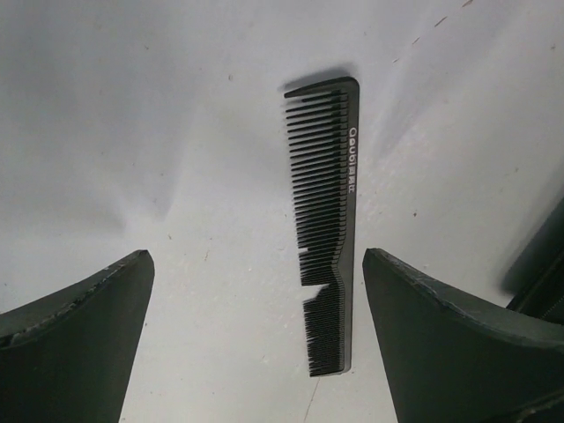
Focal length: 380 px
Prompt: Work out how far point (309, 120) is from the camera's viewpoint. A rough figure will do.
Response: Maybe 15 centimeters.

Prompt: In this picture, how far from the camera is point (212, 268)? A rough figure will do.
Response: It's 18 centimeters away.

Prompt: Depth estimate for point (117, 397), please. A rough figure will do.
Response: Its depth is about 11 centimeters.

